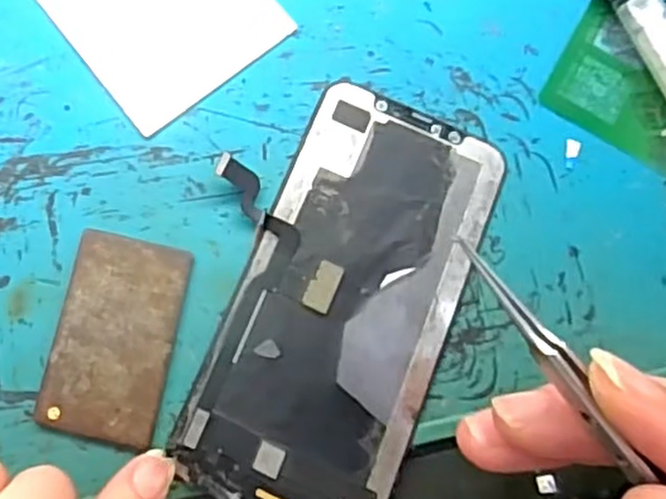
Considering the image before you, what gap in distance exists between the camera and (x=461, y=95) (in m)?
0.251

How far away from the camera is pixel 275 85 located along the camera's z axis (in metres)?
0.237

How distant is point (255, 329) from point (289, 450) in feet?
0.119

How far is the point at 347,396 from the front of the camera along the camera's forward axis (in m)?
0.229

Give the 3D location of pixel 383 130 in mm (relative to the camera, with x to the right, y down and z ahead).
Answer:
(16, -42, 242)

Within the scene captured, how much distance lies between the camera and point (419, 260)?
0.238 metres

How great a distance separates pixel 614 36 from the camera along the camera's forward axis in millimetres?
264

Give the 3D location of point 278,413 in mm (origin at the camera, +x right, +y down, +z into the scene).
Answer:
(-19, 49, 223)

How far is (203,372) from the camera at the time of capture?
22.0cm

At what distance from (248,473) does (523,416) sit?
8.4cm

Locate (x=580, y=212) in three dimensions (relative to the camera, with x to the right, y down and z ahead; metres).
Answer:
(0.080, -0.015, 0.255)

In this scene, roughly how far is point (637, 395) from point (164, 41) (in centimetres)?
17.0

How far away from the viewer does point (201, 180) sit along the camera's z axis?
229 millimetres

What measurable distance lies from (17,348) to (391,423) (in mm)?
119

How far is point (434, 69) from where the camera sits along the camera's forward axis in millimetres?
250

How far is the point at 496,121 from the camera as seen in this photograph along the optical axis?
0.252m

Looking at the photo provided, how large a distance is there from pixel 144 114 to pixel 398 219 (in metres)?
0.092

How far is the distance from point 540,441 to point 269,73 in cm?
13.6
